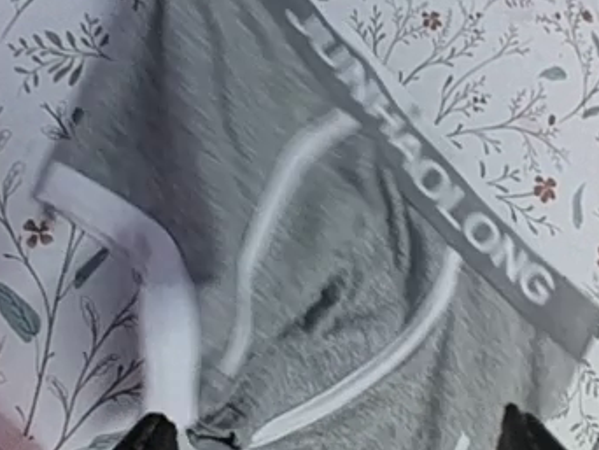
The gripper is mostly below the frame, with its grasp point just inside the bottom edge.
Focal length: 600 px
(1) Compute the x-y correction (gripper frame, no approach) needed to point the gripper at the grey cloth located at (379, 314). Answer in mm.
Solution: 20 right / 110 down
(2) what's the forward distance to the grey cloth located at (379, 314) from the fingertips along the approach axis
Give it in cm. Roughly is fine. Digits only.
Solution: 16
